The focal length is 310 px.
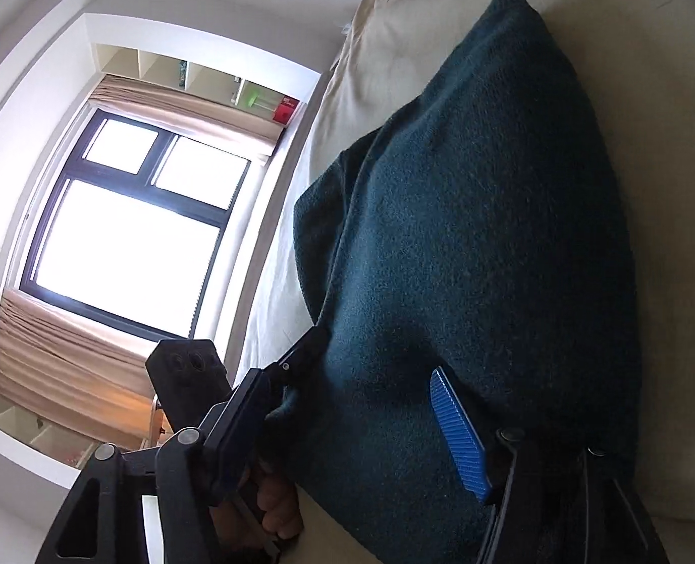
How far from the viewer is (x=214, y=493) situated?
61mm

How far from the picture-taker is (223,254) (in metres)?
2.083

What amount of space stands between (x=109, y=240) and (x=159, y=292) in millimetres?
582

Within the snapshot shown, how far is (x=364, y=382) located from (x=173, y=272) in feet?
7.469

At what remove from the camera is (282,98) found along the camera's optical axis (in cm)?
183.1

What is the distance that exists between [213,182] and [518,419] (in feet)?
8.165

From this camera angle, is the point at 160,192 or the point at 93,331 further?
the point at 160,192

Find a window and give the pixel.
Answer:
(122,231)

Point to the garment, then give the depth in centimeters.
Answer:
(486, 220), 9.6 centimeters

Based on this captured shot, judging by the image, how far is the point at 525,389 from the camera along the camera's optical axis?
0.077 metres

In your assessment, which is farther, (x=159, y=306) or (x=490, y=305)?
(x=159, y=306)

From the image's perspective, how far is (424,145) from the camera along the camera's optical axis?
13.4cm

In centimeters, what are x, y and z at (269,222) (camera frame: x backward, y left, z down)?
(-132.2, 33.9, -25.9)

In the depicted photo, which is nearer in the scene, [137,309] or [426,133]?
[426,133]

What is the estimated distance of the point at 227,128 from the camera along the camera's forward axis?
1957 millimetres

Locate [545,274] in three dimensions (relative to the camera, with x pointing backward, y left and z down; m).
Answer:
(-0.077, -0.057, -0.003)

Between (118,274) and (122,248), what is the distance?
19.1cm

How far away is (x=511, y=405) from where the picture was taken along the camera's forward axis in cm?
8.0

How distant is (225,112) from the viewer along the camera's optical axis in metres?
1.922
